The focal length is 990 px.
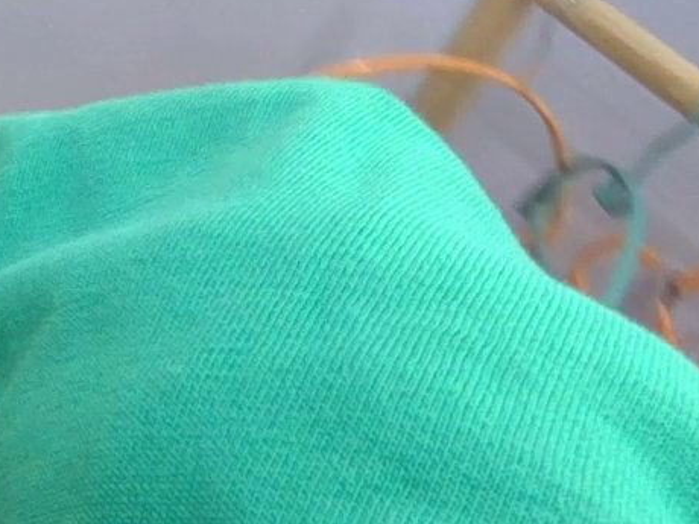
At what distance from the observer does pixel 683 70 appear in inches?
30.97

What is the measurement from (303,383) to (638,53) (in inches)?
30.38

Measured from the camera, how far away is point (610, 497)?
0.08 m

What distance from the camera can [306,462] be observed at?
0.246ft

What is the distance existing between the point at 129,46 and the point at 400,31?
0.993ft

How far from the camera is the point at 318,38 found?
3.127ft

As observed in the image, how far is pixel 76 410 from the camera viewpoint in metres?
0.08

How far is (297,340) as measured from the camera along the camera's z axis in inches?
3.13

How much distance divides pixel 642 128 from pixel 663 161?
0.105 feet

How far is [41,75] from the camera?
77.8 centimetres

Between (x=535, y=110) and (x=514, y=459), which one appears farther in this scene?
(x=535, y=110)

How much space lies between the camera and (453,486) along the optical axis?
2.98 inches

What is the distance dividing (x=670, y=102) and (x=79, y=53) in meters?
0.44

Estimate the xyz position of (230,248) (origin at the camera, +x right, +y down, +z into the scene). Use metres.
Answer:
(-0.010, -0.001, 0.084)

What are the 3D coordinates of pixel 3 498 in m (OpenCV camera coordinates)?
(-0.030, 0.020, 0.081)

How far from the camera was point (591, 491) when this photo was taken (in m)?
0.08

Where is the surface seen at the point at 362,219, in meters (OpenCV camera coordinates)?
(0.001, -0.003, 0.086)

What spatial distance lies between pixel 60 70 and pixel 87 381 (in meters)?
0.76

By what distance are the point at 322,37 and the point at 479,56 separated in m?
0.15
